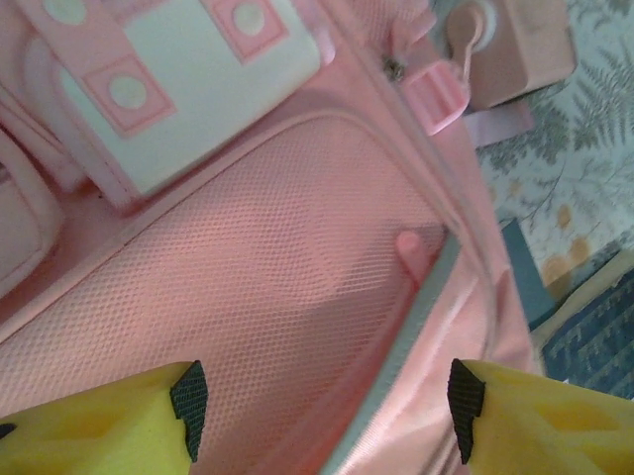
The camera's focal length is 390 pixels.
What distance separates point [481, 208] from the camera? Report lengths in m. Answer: Approx. 0.218m
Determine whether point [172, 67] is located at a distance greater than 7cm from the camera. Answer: Yes
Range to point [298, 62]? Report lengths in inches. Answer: Approx. 6.7in
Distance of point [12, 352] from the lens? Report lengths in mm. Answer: Approx. 116mm
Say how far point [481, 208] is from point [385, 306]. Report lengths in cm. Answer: Approx. 9.7cm
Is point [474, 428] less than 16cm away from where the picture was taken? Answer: Yes
